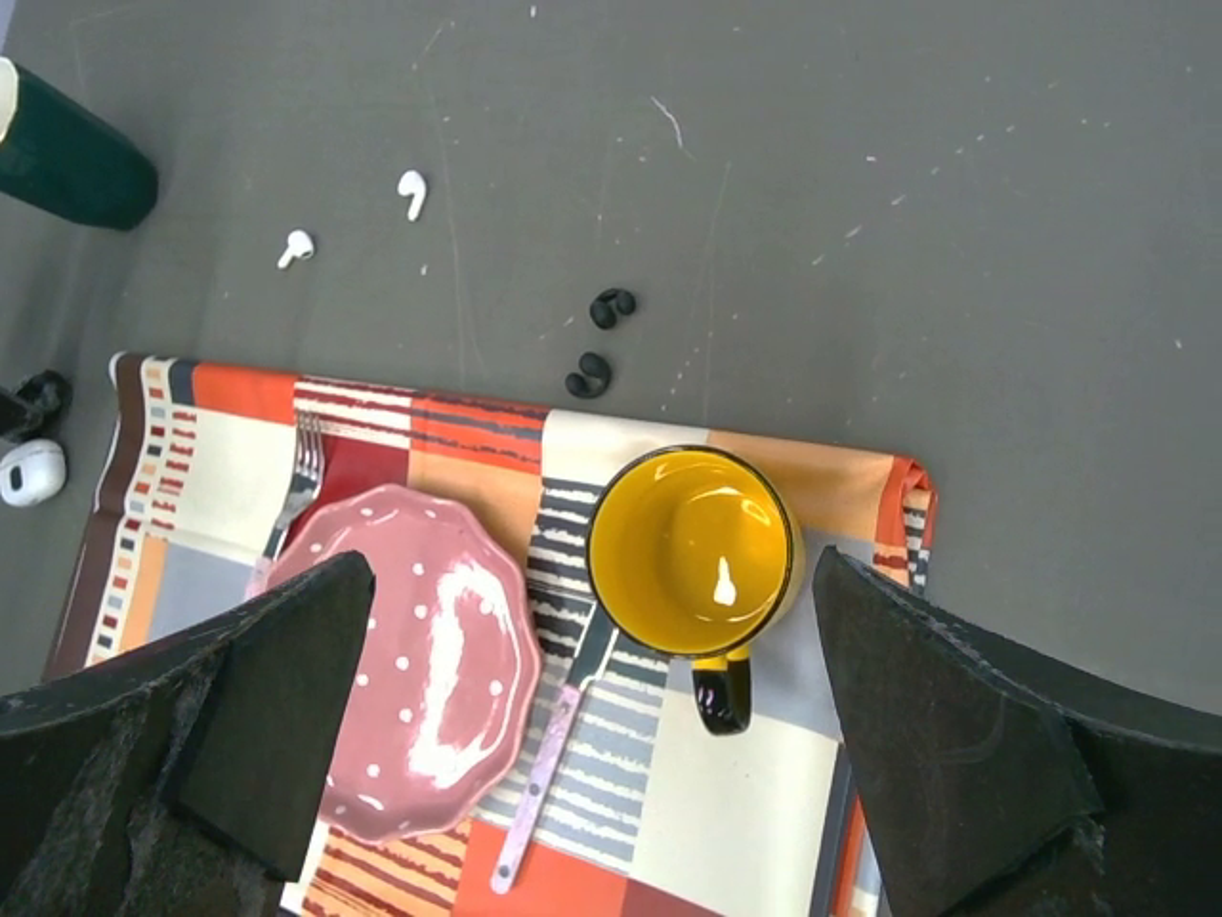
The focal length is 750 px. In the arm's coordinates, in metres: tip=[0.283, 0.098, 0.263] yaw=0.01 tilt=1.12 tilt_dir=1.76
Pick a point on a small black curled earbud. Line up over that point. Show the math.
Small black curled earbud: at (587, 383)
Where the gripper would land: (757, 606)
Offset right in the picture ≈ -0.094 m
Offset up in the picture ≈ 0.126 m
Picture right, in the arm's axes = (cos(yaw), sin(yaw)) = (cos(0.01), sin(0.01)) = (1.000, 0.010)
Picture up, in the arm's axes = (-sin(yaw), cos(yaw)) = (-0.010, 1.000)
Move = offset right · picture right + offset up · picture up = -0.094 · (1.000, 0.010) + 0.126 · (-0.010, 1.000) = (-0.095, 0.125) m
New position = tip + move = (0.283, 0.098) + (-0.095, 0.125) = (0.188, 0.223) m
Length of the move = √((-0.095)² + 0.125²) = 0.157 m
Lined up to begin with (within 0.02 m)? 0.157 ≥ 0.02, so no
